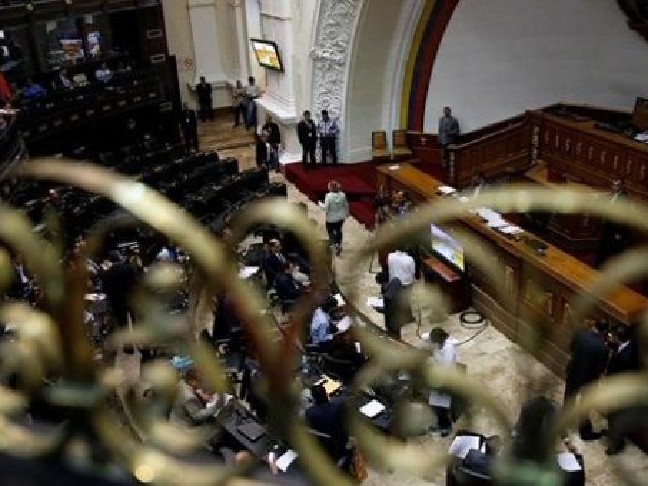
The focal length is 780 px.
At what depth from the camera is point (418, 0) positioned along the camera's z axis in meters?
14.6

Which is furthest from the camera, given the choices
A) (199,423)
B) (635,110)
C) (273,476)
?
(635,110)

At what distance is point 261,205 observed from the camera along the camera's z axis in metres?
1.22

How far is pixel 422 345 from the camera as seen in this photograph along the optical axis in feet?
27.9

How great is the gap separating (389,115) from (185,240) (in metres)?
15.1

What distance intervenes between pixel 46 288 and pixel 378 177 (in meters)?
11.5

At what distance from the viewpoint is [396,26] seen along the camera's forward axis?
15.0 metres

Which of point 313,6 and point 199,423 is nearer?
point 199,423

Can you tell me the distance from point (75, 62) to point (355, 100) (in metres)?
6.20

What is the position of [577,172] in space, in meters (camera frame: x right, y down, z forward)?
(3.94, -1.10, 11.88)

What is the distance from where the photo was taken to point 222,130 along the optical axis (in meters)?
18.9

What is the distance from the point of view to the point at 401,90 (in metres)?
15.7

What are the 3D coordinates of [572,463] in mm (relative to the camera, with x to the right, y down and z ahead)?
(1861, 1654, 5712)

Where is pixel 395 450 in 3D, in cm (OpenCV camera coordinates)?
(11, 33, 121)

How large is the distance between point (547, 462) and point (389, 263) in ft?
25.9

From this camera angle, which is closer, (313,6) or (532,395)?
(532,395)

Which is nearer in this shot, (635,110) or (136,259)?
(136,259)

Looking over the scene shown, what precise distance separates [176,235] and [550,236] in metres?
10.5

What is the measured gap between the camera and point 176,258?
9.27 metres

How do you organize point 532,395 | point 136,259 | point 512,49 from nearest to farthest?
point 532,395 < point 136,259 < point 512,49

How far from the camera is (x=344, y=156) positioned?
51.0ft

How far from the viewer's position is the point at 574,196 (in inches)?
42.8

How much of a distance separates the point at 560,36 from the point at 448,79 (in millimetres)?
2582
